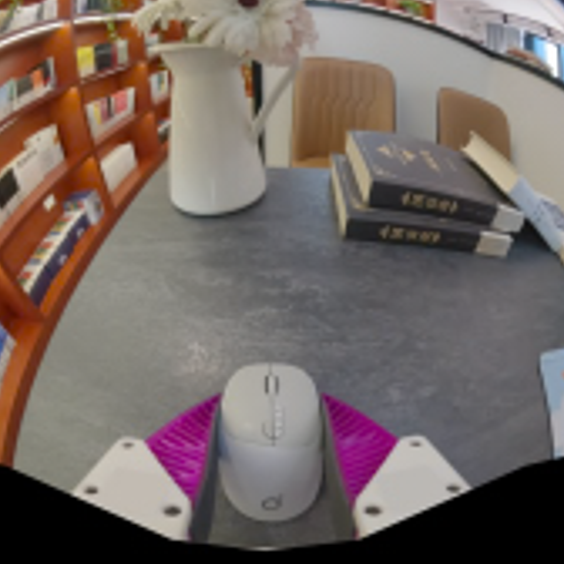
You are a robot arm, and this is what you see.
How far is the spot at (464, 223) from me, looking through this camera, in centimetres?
Looks like 29.5 cm.

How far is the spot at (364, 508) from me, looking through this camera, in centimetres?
Looks like 6.2 cm.

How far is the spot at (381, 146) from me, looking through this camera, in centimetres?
Looks like 34.1 cm.

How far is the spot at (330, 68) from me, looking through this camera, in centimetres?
Looks like 89.8 cm.

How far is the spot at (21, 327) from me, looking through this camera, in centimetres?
Looks like 93.7 cm.

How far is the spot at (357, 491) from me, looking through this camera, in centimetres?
Looks like 7.2 cm.

